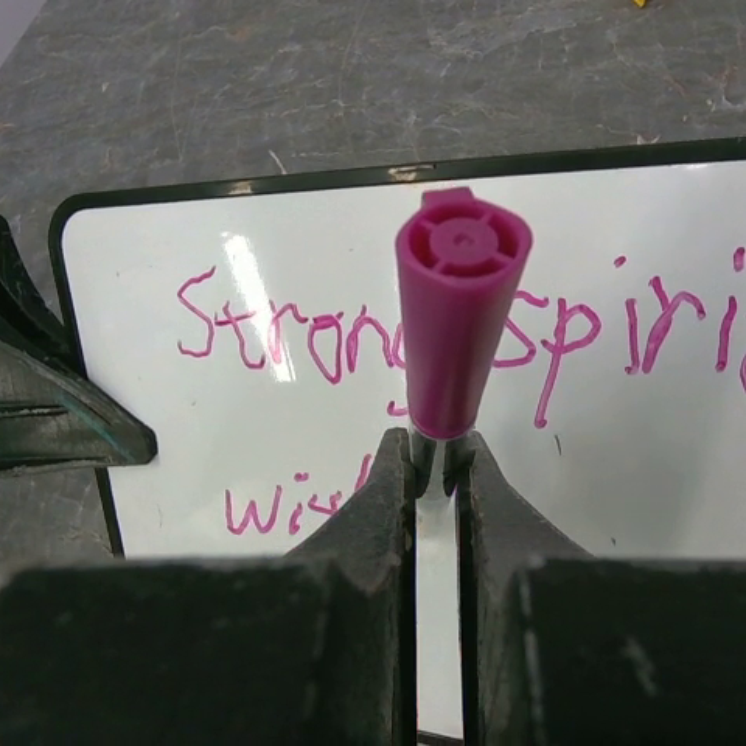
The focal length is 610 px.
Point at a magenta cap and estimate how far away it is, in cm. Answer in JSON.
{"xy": [462, 249], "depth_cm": 5.8}
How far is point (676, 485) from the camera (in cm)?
17.5
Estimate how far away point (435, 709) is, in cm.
22.6
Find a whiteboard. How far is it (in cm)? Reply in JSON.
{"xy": [718, 379], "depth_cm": 16.5}
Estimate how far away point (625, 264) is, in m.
0.166
